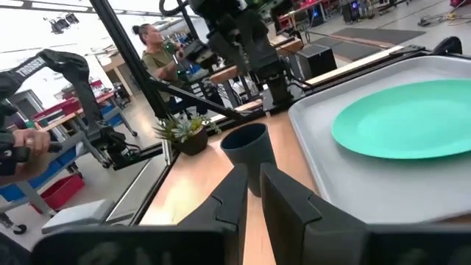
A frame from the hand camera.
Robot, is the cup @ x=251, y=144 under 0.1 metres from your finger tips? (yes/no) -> no
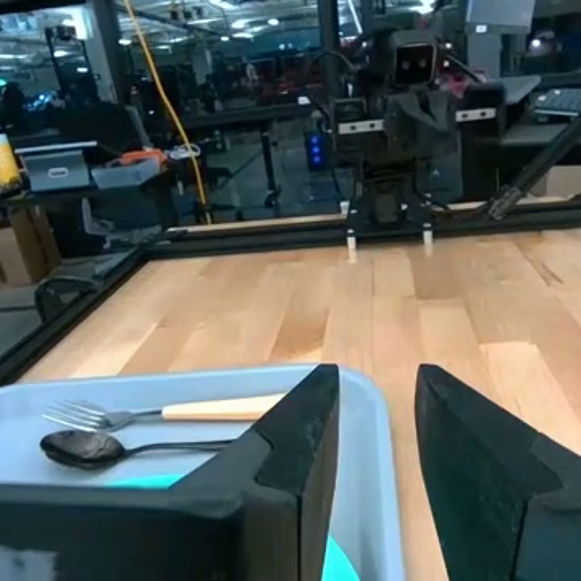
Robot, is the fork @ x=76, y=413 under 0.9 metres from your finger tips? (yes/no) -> yes
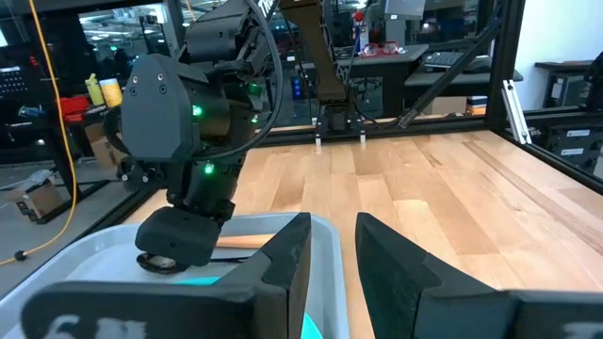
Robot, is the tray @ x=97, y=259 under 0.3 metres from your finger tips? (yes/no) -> no
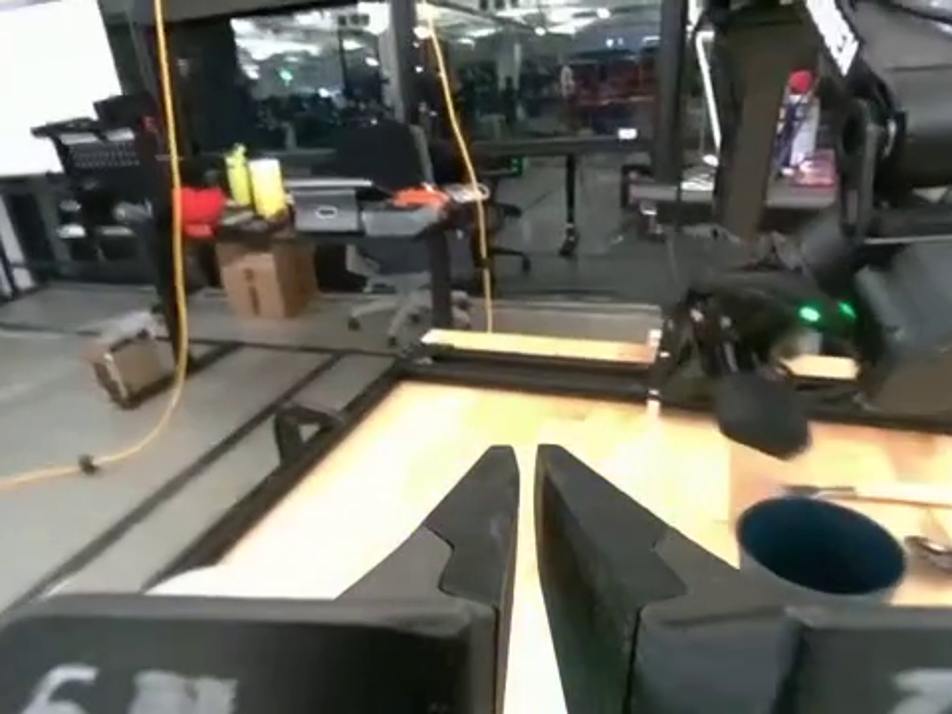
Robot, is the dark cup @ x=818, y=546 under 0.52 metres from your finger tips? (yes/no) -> yes
